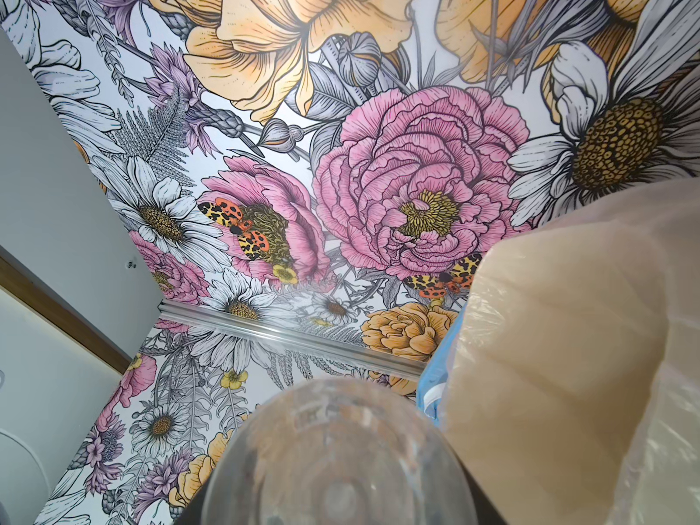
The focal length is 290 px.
**I'd like the distance from the camera to the surface at [78, 465].**
24.3 inches

**Give me the depth of the surface at [333, 61].**
13.9 inches

**Tell me whether the surface at [277, 379] is closer to the camera than the surface at [145, 233]. True or false?**
False

**distance the surface at [333, 61] and the surface at [78, 465]**
36.3 inches

**Can you tell how far the surface at [676, 343] is from the camera?**
4.8 inches

